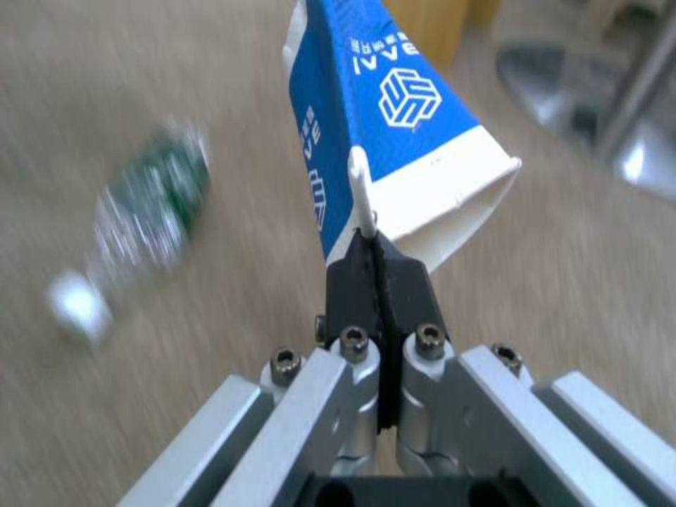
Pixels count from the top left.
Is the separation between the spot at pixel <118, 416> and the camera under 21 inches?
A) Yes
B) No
A
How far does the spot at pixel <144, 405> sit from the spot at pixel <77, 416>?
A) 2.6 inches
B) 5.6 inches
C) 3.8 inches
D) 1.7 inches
D
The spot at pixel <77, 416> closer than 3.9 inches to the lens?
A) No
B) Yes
A
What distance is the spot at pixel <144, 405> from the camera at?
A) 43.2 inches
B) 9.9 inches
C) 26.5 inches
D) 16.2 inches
B
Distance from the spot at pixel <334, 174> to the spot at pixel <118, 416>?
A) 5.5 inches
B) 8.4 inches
B
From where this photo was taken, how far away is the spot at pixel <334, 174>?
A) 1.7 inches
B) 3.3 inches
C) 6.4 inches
C
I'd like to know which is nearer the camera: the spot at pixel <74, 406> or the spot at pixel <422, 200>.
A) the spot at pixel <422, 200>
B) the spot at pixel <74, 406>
A
